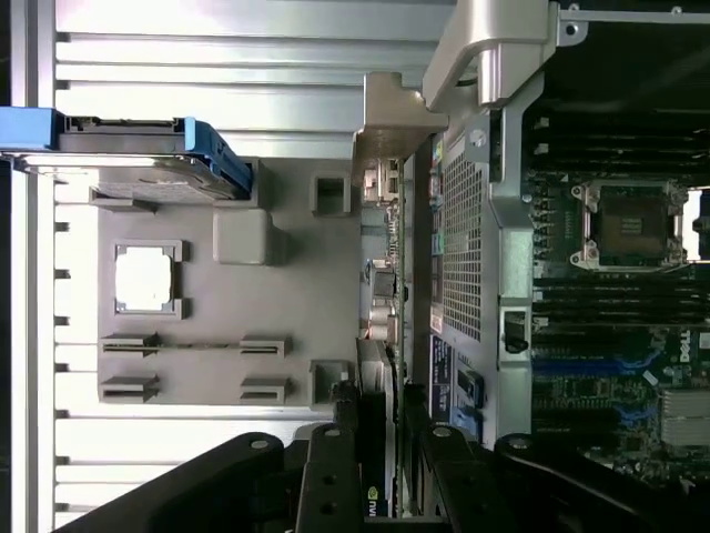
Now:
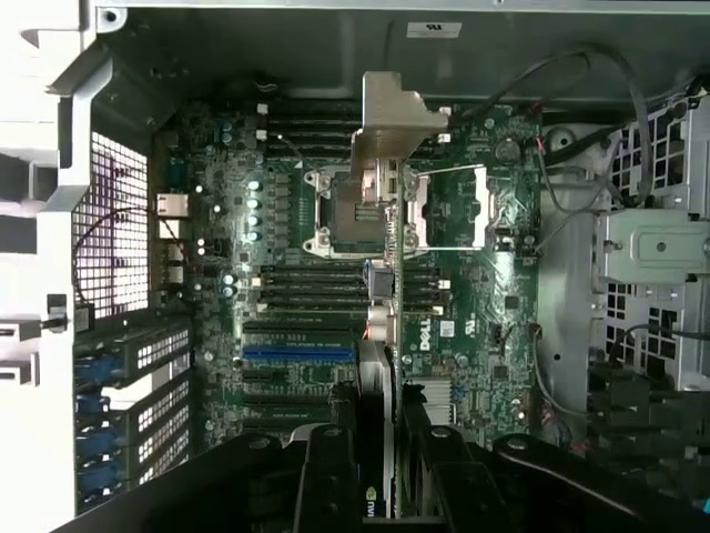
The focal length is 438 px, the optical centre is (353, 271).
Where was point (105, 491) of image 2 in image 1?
hidden
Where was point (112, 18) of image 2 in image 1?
[571, 32]
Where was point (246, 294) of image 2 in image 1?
hidden
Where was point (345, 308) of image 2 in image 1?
[609, 320]
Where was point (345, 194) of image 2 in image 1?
[611, 208]
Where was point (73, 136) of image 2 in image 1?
[503, 149]
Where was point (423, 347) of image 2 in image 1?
[683, 358]
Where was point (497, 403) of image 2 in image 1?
out of view
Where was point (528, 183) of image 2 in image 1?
out of view
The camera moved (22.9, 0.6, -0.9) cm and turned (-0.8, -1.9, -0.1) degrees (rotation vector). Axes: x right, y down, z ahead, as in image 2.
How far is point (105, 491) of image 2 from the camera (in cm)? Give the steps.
Match in image 1: hidden, so can't triangulate
Estimated depth ~ 25.4 cm
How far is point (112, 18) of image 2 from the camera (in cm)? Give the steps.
Match in image 1: (571, 32)
Lens distortion: small
Without the rotation = (571, 32) rotated by (0.8, 1.9, 0.1) degrees = (592, 20)
Disparity in x = 592 - 112 = 480 px
Pixels from centre = 592 - 353 = 239 px
Depth = (focal length * move right - pixels from centre * move ahead) / disparity = (438 * 22.9 - 239 * (-0.9)) / 480 = (10030.2 - (-215.1)) / 480 = 10245.3 / 480 = 21.3 cm
